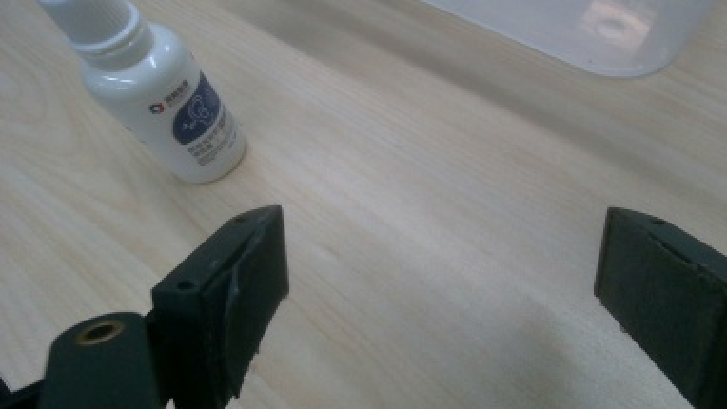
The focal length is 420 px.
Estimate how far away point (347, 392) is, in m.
0.119
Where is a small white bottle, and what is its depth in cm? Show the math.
Position in the image: (147, 82)
Endpoints: (95, 96), (177, 38)
Size in the image = sqrt((177 - 95)**2 + (96 - 38)**2) = 100 px
Real size ~ 2.8 cm
Depth = focal length * real size / size in the image = 420 * 2.8 / 100 = 11.8 cm
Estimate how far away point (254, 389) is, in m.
0.121
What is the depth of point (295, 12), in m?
0.202
